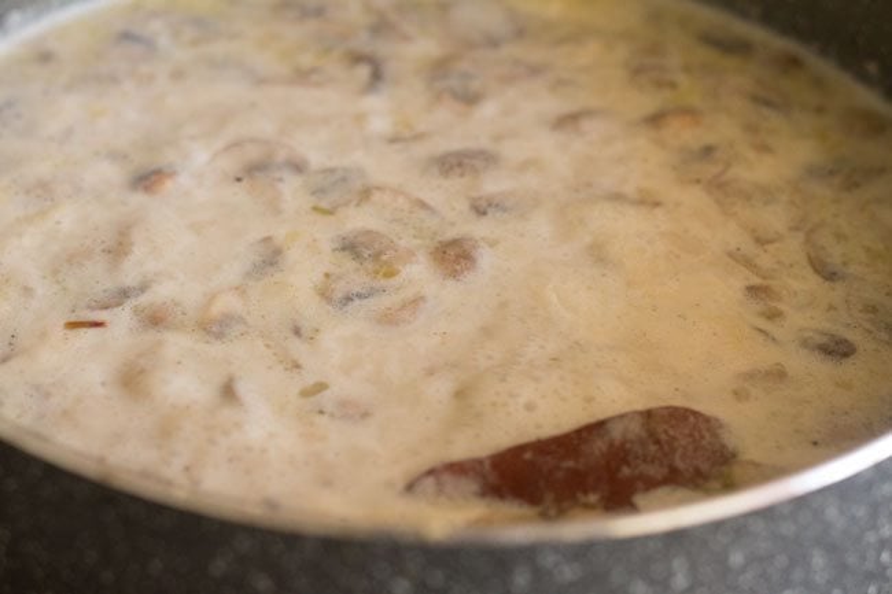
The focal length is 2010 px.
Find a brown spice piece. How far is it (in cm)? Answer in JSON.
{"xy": [593, 464], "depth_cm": 40.7}
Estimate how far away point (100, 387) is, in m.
0.431
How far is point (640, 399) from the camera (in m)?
0.436
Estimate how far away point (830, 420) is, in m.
0.435
